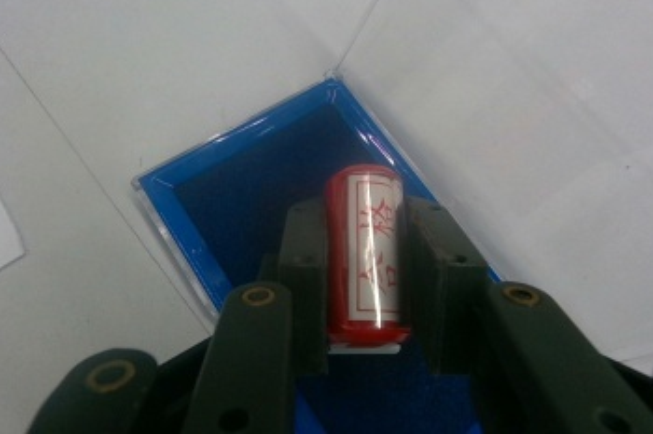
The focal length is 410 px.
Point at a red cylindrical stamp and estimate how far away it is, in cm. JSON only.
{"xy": [364, 187], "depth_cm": 9.4}
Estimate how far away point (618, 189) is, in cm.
17.4
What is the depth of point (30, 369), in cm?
12.7
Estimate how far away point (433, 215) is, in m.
0.09
